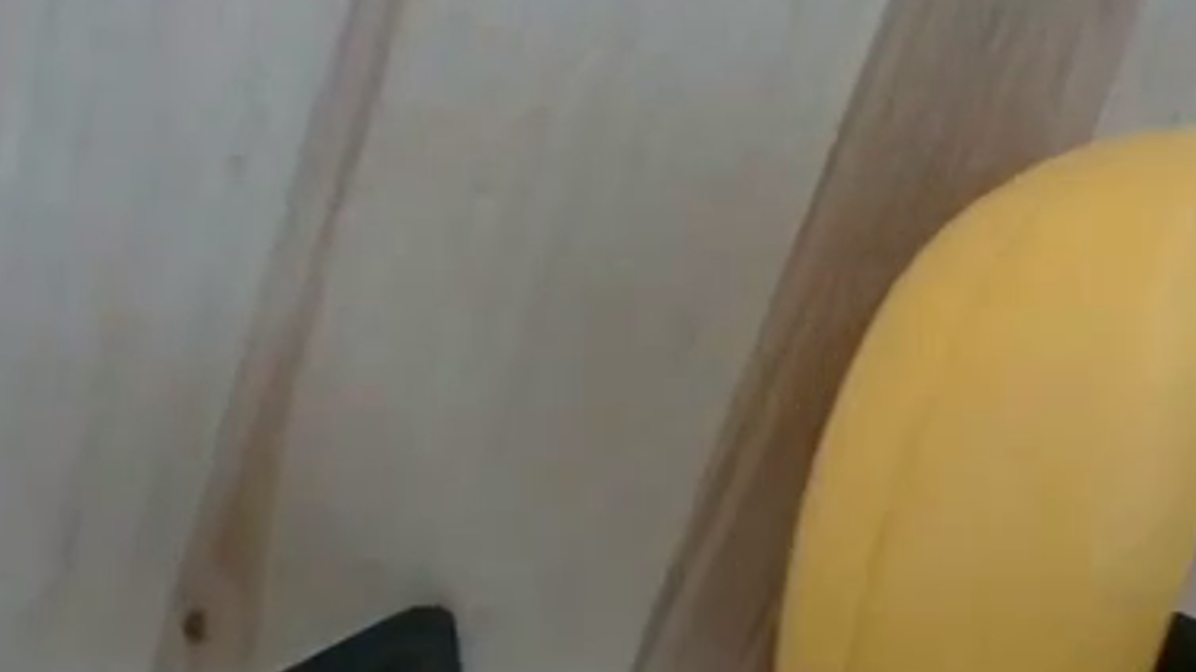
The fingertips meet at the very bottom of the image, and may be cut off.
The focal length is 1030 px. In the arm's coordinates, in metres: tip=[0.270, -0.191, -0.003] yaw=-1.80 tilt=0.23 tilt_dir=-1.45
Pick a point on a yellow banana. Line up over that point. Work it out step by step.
Yellow banana: pixel (1004, 572)
Spot straight below the gripper: (788, 660)
Gap right in the image ≈ 0.010 m
Gap up in the image ≈ 0.018 m
Image right, in the arm's axes = (cos(yaw), sin(yaw)) = (cos(-1.80), sin(-1.80)) = (-0.227, -0.974)
Image up, in the arm's axes = (-sin(yaw), cos(yaw)) = (0.974, -0.227)
Move = gap right × image right + gap up × image up = 0.010 × (-0.227, -0.974) + 0.018 × (0.974, -0.227) = (0.015, -0.014) m
New position = tip + move = (0.270, -0.191) + (0.015, -0.014) = (0.285, -0.205) m
Length of the move = √(0.015² + (-0.014)²) = 0.021 m
Already lined up (within 0.02 m)? 0.021 ≥ 0.02, so no
